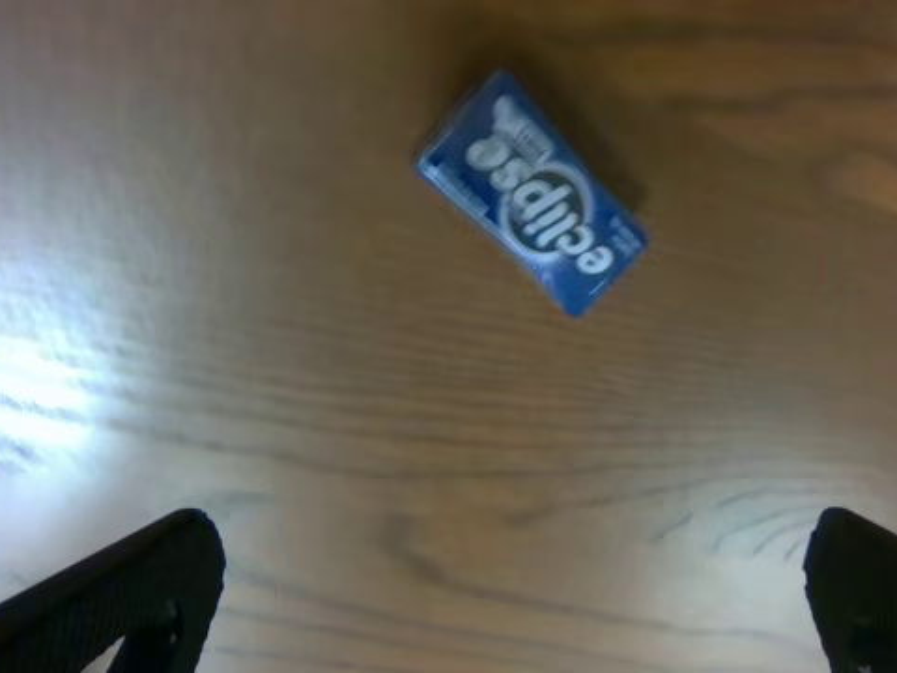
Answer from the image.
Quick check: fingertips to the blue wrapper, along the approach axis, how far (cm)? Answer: About 12 centimetres
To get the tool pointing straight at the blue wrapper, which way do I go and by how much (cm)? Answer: Left by 0 centimetres, up by 4 centimetres
